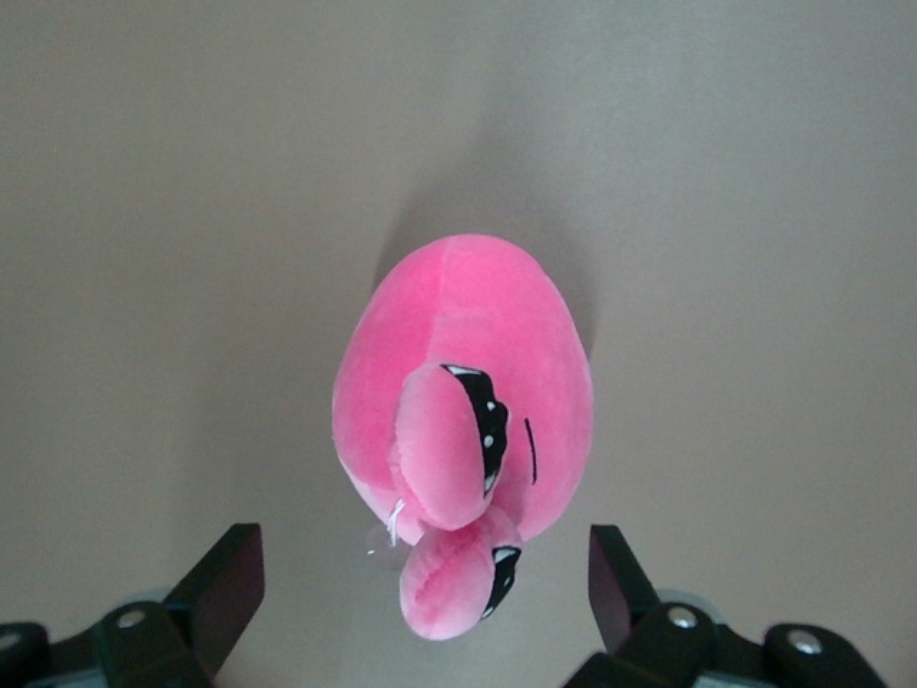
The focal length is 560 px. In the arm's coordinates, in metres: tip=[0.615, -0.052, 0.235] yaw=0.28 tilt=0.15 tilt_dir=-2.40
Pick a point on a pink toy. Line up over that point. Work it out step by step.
Pink toy: at (463, 402)
Spot straight below the gripper: (444, 515)
Gap right in the picture ≈ 0.005 m
Gap up in the picture ≈ 0.037 m
Picture right, in the arm's axes = (cos(yaw), sin(yaw)) = (cos(0.28), sin(0.28)) = (0.961, 0.276)
Picture up, in the arm's axes = (-sin(yaw), cos(yaw)) = (-0.276, 0.961)
Move = gap right × picture right + gap up × picture up = 0.005 × (0.961, 0.276) + 0.037 × (-0.276, 0.961) = (-0.005, 0.037) m
Goal = tip + move = (0.615, -0.052) + (-0.005, 0.037) = (0.610, -0.015) m
Length of the move = √((-0.005)² + 0.037²) = 0.037 m
Lined up before the move (within 0.02 m)? 0.037 ≥ 0.02, so no
